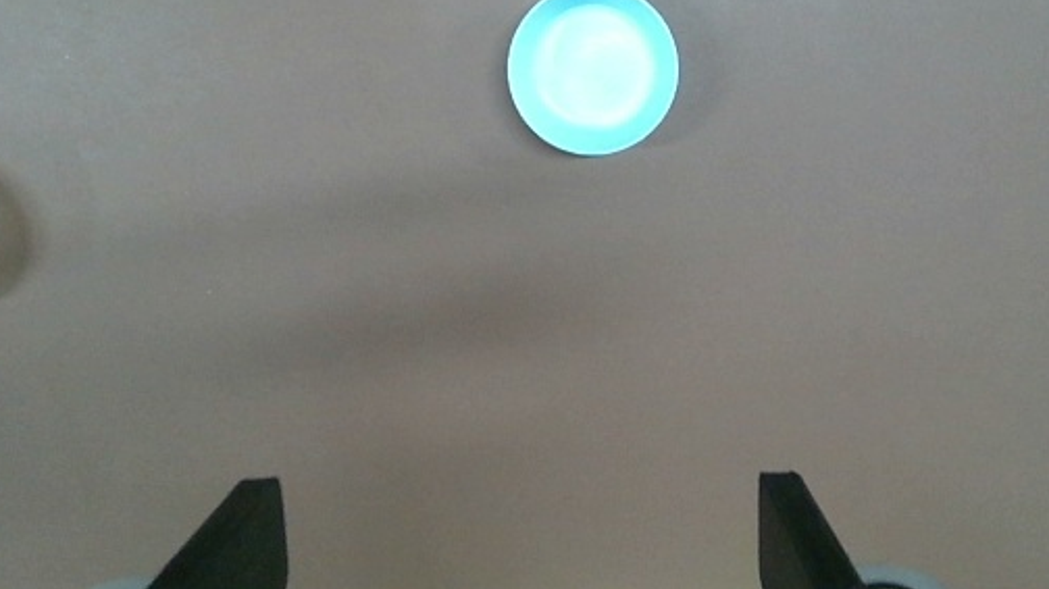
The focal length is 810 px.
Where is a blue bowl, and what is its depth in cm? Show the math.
Pixel: (592, 67)
Opposite edges: (508, 69), (677, 69)
Size in pixels = 677 - 508 = 169 px
True size ≈ 12.3 cm
Depth = focal length × true size / size in pixels = 810 × 12.3 / 169 = 59.0 cm
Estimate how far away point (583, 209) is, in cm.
62.7
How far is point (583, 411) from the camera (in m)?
0.66
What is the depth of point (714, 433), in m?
0.66
